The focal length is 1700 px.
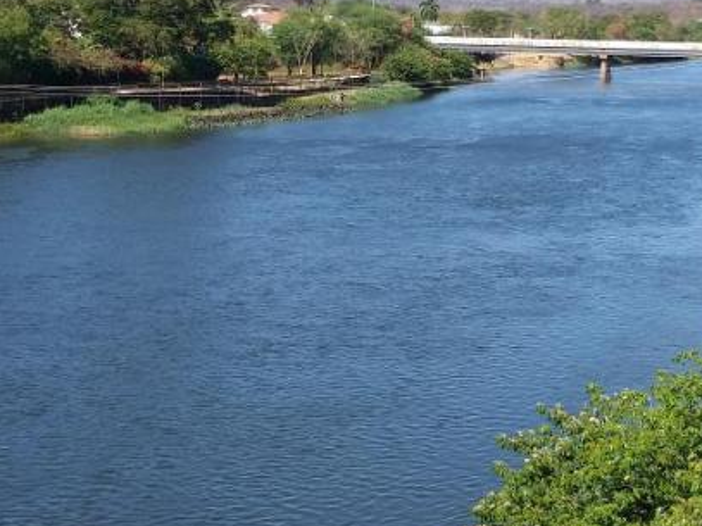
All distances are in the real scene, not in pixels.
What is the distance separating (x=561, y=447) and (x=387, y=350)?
1493cm

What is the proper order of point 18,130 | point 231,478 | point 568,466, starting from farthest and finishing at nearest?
point 18,130 → point 231,478 → point 568,466

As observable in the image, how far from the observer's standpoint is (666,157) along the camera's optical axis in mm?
63486

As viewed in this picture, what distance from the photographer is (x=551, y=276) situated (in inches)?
1504

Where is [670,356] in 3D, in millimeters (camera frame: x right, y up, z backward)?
(5702, -1661, -30307)

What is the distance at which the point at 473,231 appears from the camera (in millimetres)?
44878

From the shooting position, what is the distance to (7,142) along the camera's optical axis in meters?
67.3

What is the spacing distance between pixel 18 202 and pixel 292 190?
342 inches

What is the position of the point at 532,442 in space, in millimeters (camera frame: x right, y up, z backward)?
(1743, -1720, -16373)

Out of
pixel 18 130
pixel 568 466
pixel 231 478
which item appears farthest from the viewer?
pixel 18 130

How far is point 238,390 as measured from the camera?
28.6 m

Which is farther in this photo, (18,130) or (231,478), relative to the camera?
(18,130)

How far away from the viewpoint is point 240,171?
58.8m

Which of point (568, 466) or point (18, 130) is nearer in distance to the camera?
point (568, 466)

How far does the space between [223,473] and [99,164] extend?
37191 mm

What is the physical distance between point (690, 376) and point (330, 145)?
51.6 metres

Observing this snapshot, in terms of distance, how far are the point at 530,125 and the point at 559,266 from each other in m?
40.1

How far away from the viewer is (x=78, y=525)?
22.3m

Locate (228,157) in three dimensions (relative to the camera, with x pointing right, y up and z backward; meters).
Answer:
(-4.53, 3.91, -63.33)

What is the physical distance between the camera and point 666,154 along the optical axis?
212 ft

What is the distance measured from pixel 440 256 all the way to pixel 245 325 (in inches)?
336

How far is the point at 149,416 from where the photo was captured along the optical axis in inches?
1069
